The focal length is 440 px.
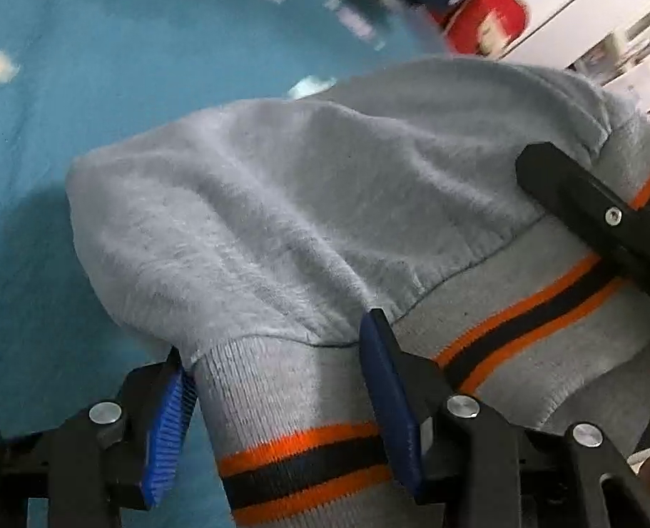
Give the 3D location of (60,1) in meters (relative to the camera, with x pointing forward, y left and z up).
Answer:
(0.342, 0.282, 0.278)

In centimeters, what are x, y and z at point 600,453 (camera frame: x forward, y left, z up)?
(6.2, -5.0, -3.5)

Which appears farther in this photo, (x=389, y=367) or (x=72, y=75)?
(x=72, y=75)

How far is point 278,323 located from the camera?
11.0 centimetres

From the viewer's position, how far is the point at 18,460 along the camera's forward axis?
0.059m

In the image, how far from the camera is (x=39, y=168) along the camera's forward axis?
0.888ft

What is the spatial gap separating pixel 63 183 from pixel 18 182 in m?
0.036

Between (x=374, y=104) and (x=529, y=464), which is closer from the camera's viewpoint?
(x=529, y=464)

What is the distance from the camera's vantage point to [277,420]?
0.312 feet

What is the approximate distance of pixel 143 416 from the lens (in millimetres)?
75

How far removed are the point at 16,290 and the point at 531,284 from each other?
279mm

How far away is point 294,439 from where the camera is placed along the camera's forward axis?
0.306 ft

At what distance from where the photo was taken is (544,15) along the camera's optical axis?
153.0 centimetres

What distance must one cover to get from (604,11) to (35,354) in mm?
2118

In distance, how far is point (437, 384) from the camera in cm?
8.6

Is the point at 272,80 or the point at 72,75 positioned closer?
the point at 72,75

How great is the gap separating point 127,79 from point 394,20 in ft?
3.033
